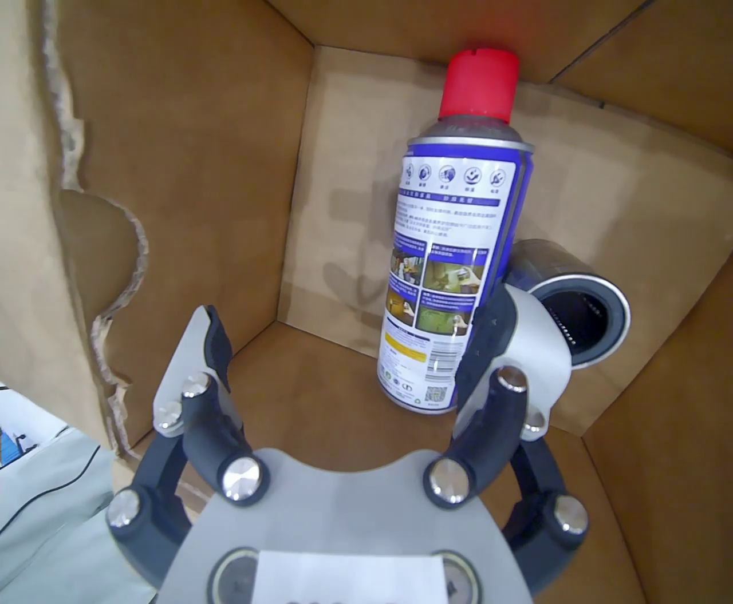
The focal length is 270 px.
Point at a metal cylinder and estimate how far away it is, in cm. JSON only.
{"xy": [588, 309], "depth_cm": 12.8}
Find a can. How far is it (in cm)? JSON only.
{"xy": [467, 173], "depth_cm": 11.4}
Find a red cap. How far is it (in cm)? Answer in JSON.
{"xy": [482, 78], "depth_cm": 11.2}
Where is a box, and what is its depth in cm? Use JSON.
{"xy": [189, 154], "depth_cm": 10.8}
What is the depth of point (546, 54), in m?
0.108
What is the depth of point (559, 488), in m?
0.065
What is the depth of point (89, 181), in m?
0.081
